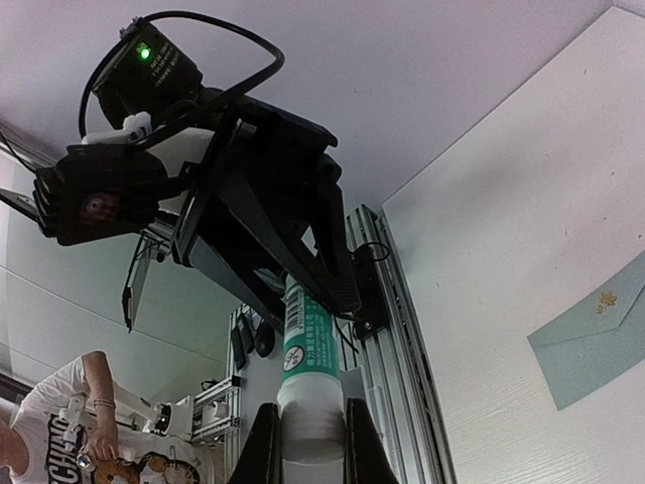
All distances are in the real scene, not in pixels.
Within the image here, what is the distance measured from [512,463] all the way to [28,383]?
3.53 meters

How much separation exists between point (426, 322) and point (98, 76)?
53.1 centimetres

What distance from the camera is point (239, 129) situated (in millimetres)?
160

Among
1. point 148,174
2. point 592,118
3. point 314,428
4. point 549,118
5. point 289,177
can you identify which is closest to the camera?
point 314,428

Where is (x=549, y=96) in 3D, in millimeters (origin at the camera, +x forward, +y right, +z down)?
(492, 426, -266)

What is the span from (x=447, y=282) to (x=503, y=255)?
0.10m

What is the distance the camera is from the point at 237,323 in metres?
1.02

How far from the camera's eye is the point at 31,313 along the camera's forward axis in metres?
1.51

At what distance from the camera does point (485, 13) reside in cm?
46.6

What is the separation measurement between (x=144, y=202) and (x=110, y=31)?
0.54 metres

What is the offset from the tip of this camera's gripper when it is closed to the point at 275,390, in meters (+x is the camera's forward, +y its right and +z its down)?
(0.646, -0.090, 0.285)

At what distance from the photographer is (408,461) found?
414mm

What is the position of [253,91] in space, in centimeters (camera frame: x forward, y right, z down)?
(56.3, -10.9, -26.6)

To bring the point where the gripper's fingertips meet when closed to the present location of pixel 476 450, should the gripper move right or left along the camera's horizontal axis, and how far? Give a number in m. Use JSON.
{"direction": "right", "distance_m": 0.210}

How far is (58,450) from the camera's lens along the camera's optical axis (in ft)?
2.06

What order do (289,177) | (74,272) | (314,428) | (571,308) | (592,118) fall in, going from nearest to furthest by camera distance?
(314,428) → (289,177) → (571,308) → (592,118) → (74,272)

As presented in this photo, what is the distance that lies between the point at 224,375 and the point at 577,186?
2128mm

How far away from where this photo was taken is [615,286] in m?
0.31

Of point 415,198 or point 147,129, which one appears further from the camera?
point 415,198

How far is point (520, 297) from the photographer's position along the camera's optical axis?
0.42 m

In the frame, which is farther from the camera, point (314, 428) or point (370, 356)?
point (370, 356)

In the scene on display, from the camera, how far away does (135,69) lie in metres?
0.16

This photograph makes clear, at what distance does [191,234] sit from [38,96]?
66.2 centimetres

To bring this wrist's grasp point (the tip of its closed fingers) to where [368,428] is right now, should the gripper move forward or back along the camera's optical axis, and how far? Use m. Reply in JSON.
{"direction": "back", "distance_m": 0.017}

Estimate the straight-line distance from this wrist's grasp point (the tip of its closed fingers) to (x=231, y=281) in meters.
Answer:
0.08

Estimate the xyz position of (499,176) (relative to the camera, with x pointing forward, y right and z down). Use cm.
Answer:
(53.0, 31.5, -11.2)

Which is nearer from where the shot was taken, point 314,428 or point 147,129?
point 314,428
